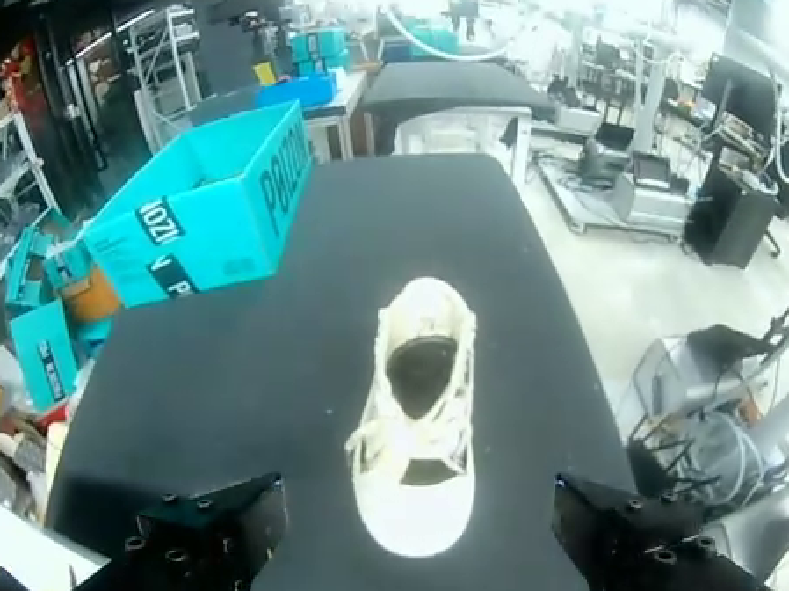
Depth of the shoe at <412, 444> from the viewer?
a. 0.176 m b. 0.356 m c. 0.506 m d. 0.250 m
d
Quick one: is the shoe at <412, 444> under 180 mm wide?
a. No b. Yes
b
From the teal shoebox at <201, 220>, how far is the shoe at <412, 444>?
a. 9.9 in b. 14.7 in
b
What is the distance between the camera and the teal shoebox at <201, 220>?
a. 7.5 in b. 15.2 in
b
